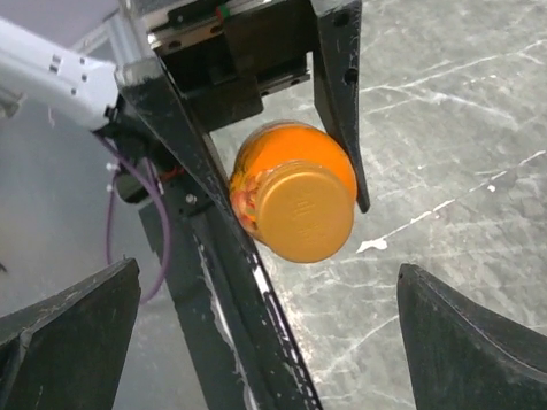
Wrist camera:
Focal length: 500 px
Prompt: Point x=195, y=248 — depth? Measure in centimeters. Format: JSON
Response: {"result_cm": 61.3}

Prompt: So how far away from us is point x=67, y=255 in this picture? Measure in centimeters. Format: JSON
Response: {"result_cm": 69.3}

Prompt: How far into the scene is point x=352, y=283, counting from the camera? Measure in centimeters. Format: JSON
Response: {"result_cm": 53.0}

